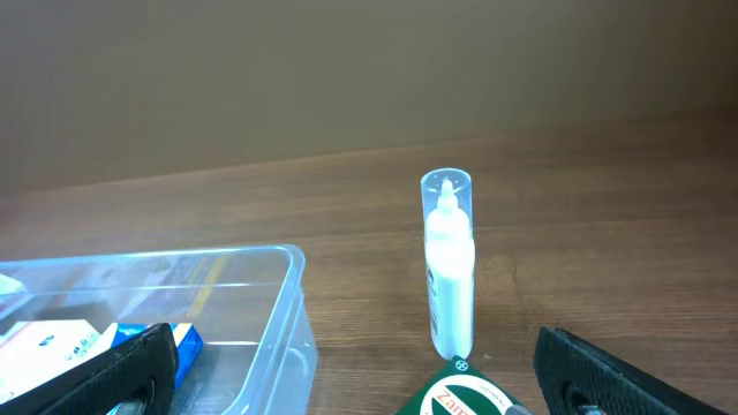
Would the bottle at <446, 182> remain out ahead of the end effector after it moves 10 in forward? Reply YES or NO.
NO
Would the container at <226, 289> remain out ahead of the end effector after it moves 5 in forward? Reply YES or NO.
YES
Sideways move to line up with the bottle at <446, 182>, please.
Just about 45 mm right.
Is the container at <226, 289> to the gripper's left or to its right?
Going by the photo, left.
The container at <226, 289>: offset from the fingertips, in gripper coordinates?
You'd move 111 mm left, 112 mm down and 170 mm forward.
